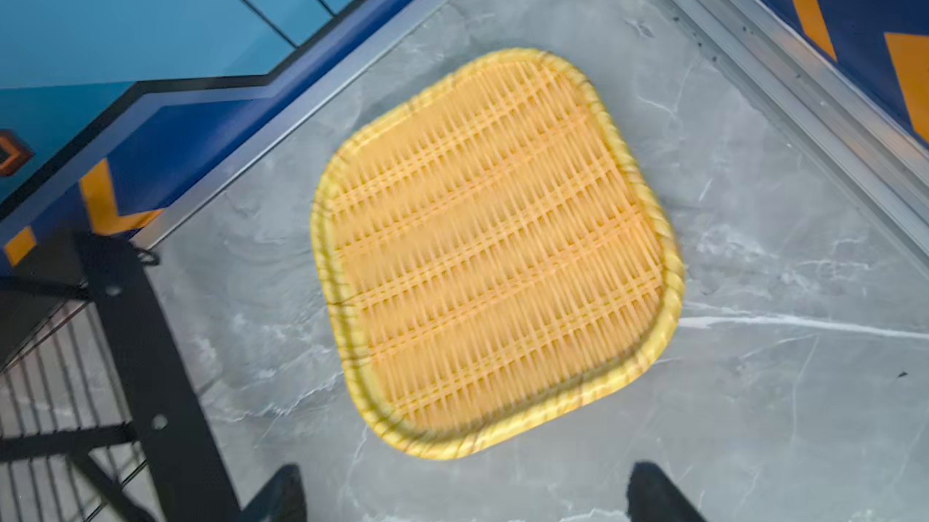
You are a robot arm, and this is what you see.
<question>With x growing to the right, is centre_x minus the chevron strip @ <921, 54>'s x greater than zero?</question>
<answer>no</answer>
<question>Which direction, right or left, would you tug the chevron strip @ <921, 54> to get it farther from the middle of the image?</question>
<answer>right</answer>
